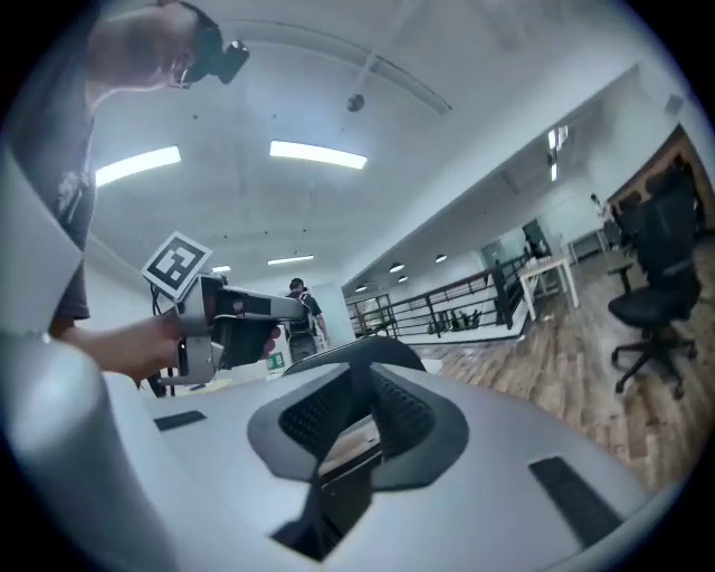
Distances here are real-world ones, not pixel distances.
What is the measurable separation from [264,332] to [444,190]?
311.8 cm

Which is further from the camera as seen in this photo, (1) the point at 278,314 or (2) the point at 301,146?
(2) the point at 301,146

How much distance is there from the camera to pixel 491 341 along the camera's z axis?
205.0cm

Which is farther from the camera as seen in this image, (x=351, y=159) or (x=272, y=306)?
(x=351, y=159)

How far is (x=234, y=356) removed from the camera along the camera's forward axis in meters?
0.173

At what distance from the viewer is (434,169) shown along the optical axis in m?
2.424

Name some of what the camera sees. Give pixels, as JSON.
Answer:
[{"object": "backrest", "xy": [358, 349]}]

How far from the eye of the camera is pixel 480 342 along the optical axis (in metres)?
2.197

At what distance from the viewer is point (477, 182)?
6.327 ft

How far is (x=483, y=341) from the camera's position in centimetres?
216.0

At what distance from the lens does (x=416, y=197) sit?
289.0 centimetres

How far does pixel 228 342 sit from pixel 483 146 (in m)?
3.140

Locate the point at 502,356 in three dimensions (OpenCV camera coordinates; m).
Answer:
(1.693, 0.883, 1.520)

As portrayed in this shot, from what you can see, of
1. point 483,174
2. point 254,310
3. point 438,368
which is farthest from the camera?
point 483,174

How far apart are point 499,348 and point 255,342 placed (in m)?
2.658

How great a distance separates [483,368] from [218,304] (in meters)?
2.282

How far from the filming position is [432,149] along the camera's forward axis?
2302 millimetres

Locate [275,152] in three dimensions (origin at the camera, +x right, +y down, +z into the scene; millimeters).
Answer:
(-914, -1433, 1477)
